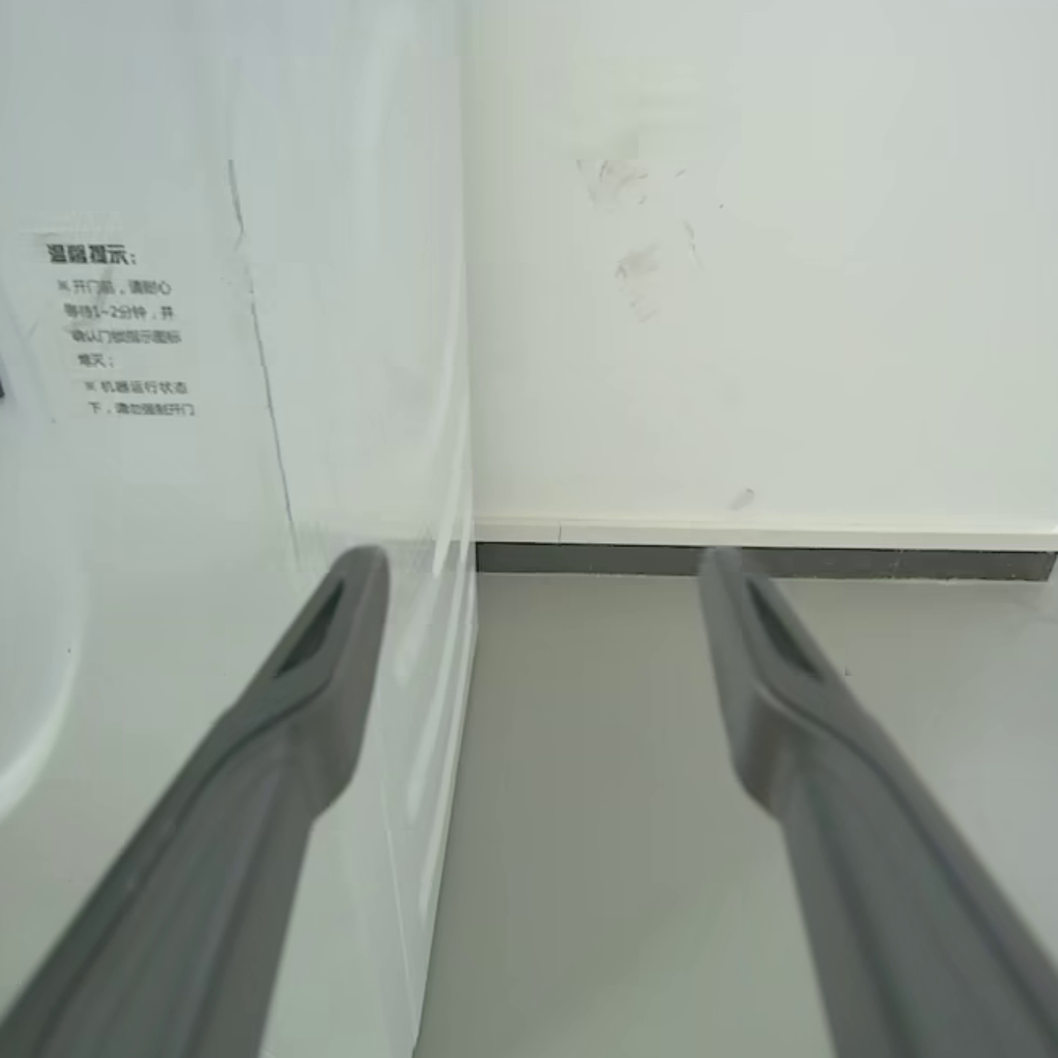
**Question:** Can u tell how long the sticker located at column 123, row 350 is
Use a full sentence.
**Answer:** Based on the photo, the length of the sticker located at column 123, row 350 is estimated at 2.0 in.

